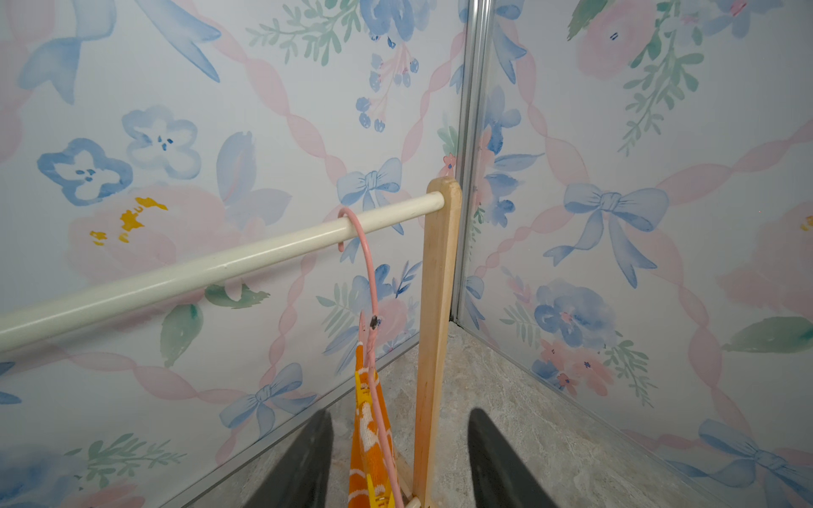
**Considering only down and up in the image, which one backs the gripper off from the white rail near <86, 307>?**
Down.

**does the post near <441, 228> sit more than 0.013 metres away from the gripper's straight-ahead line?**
Yes.

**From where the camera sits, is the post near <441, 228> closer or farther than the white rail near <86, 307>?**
Farther.

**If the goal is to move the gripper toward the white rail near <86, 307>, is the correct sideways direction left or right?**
Left.

